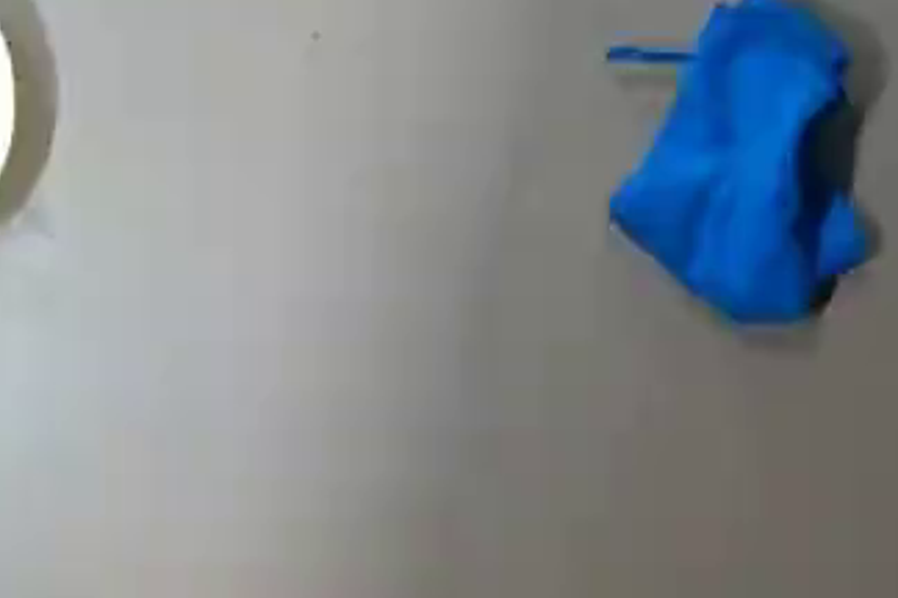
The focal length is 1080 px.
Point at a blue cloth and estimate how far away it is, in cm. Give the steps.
Position in the image: (719, 200)
Opposite edges: (717, 10), (749, 321)
Size in pixels = sqrt((749 - 717)^2 + (321 - 10)^2) = 313 px
Actual size: about 16.1 cm
Depth = focal length * actual size / size in pixels = 1080 * 16.1 / 313 = 55.6 cm
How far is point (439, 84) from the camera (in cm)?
57.3
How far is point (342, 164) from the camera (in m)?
0.583
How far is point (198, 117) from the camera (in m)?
0.580
